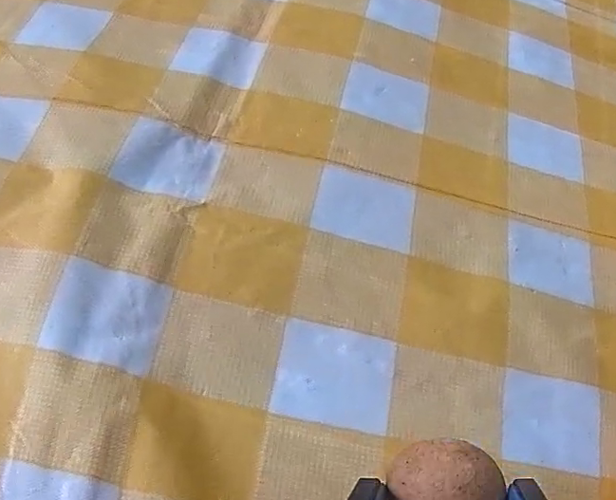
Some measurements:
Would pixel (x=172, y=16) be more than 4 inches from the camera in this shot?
Yes
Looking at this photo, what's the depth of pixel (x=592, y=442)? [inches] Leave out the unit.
7.3
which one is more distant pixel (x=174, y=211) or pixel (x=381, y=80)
pixel (x=381, y=80)
